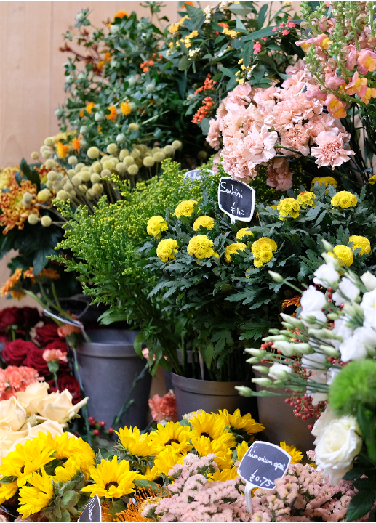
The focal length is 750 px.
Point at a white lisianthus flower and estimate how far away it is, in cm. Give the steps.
Location: (337, 447)
Opposite edges: (330, 484), (343, 416)
Span in pixels = sqrt((343 - 330)^2 + (484 - 416)^2) = 69 px
Physical span ≈ 9.9 cm
Depth = focal length * physical span / span in pixels = 750 * 9.9 / 69 = 107.6 cm
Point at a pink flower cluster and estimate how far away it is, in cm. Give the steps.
Location: (276, 130)
Opposite edges: (208, 136), (342, 126)
Span in pixels = sqrt((342 - 208)^2 + (136 - 126)^2) = 134 px
Physical span ≈ 26.8 cm
Depth = focal length * physical span / span in pixels = 750 * 26.8 / 134 = 150.0 cm
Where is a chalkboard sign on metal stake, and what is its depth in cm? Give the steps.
Location: (262, 468)
Opposite edges: (246, 508), (276, 445)
Span in pixels = sqrt((276 - 246)^2 + (508 - 445)^2) = 70 px
Physical span ≈ 11.4 cm
Depth = focal length * physical span / span in pixels = 750 * 11.4 / 70 = 122.1 cm
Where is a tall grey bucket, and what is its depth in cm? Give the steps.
Location: (113, 376)
Opposite edges: (100, 330), (128, 426)
Span in pixels = sqrt((128 - 100)^2 + (426 - 330)^2) = 100 px
Physical span ≈ 25.6 cm
Depth = focal length * physical span / span in pixels = 750 * 25.6 / 100 = 192.0 cm
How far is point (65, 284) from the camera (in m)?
2.136
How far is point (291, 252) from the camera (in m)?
1.403
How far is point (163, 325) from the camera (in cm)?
167.4
